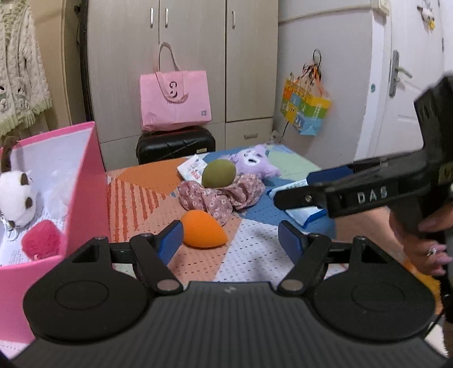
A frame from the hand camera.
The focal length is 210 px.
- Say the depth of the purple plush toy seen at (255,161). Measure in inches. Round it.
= 13
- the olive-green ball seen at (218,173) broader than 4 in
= No
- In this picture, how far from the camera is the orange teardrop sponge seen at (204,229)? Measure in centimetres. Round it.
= 21
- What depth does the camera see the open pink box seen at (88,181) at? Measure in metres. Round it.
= 0.17
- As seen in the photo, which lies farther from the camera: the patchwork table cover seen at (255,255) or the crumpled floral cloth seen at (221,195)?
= crumpled floral cloth
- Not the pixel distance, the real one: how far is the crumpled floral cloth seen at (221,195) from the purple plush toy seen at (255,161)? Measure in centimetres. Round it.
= 10
